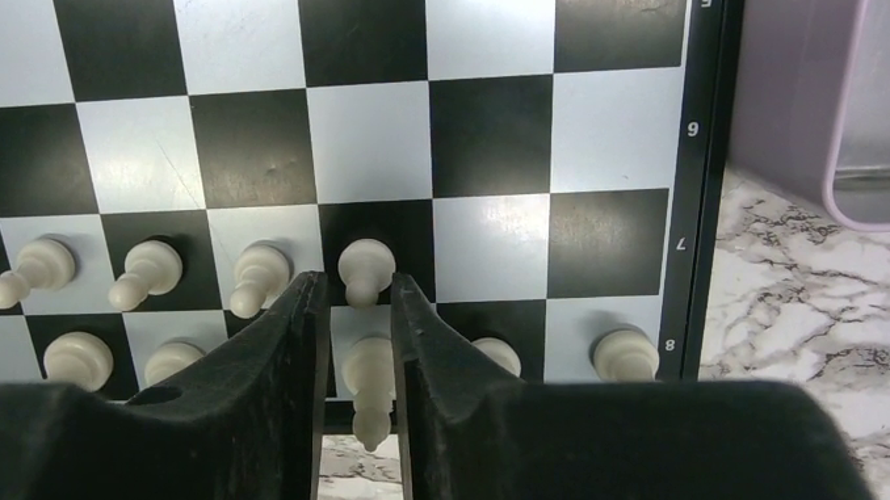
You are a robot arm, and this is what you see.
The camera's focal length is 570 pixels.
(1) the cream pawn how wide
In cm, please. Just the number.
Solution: 1.6
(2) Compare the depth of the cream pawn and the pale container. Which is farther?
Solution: cream pawn
